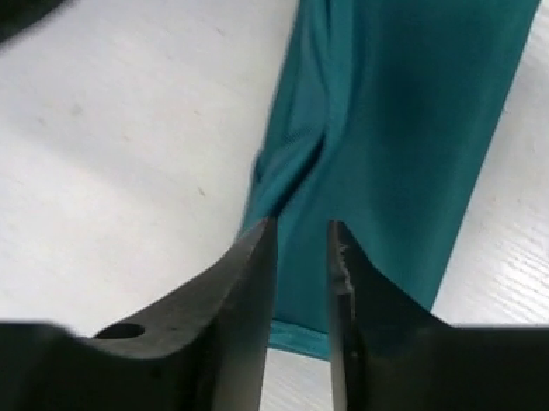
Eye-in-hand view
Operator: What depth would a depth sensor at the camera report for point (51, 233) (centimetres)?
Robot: Maybe 27 centimetres.
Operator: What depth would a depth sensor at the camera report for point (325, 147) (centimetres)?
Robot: Maybe 21 centimetres.
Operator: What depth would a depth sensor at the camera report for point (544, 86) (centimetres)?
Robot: Maybe 18 centimetres.
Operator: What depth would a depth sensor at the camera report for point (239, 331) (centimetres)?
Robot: Maybe 9 centimetres.
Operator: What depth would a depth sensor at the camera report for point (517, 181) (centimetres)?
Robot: Maybe 20 centimetres.
